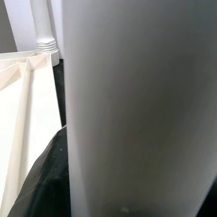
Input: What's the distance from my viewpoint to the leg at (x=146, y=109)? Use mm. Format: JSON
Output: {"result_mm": 53}
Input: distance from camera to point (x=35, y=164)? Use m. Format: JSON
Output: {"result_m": 0.066}
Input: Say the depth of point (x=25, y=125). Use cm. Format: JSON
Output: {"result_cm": 25.8}
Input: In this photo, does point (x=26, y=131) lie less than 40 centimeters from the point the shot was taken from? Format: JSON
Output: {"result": true}
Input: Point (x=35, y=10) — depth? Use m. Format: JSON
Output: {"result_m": 0.403}
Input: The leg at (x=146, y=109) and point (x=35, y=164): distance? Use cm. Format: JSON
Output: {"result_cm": 4.5}
